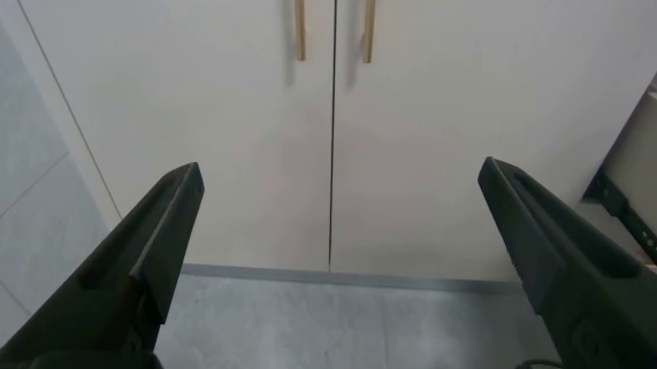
(1) How far away does point (467, 170) sit from the point where this was shot?
Solution: 57.0 centimetres
(2) If you stretched a string from point (0, 232) straight to point (572, 113), how long would it be?
Solution: 77.8 centimetres
(3) Let me know the depth of point (0, 232).
Solution: 48.0 centimetres
(4) How far does the camera sit from point (94, 21)?
Solution: 45.5 centimetres
(5) What depth would a depth sensor at the camera report for point (625, 70)?
Solution: 46.1 centimetres
(6) Camera distance of point (239, 61)?
Solution: 47.9 centimetres
(7) Estimate the camera's range to point (572, 113).
Solution: 50.0 centimetres
